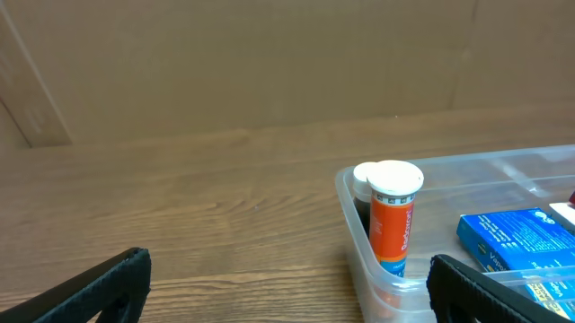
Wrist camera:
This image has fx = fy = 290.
Operator: From this vantage point, how far off is the blue box at (x=512, y=235)? It may not be in the frame, in which case answer "absent".
Robot: 265 mm
Operator: Find the depth of point (x=490, y=27).
Robot: 538 mm
Operator: Give a pixel on an orange tube, and its distance along the optical axis in millimetres. It may not be in the frame, in which case answer "absent".
Robot: (x=393, y=220), 184 mm
Operator: Locate any container with one point. It may not be in the frame, in which case answer "absent".
Robot: (x=346, y=194)
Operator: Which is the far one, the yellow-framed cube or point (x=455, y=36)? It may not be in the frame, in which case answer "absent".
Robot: absent
Operator: Along the viewing direction, how far away is point (x=271, y=51)?
Robot: 543 mm
